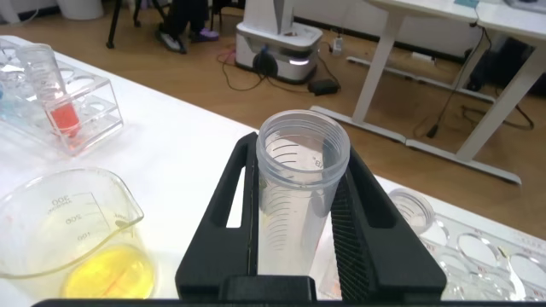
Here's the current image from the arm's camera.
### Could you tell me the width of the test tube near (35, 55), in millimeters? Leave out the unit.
34

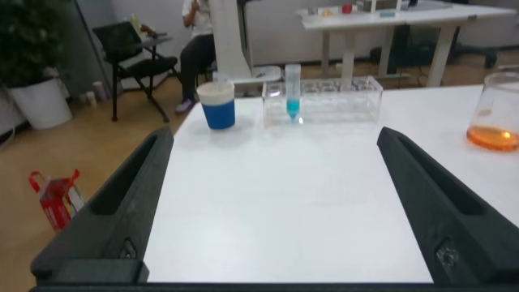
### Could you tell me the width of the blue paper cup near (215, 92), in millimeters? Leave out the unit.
62

